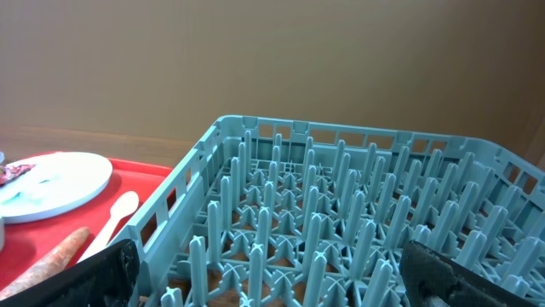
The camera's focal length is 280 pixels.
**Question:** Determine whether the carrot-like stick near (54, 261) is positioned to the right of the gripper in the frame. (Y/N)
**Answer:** N

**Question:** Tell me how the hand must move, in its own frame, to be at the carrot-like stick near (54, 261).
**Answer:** 224 mm left, 149 mm down and 138 mm forward

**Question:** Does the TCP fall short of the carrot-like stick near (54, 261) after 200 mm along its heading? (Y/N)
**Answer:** N

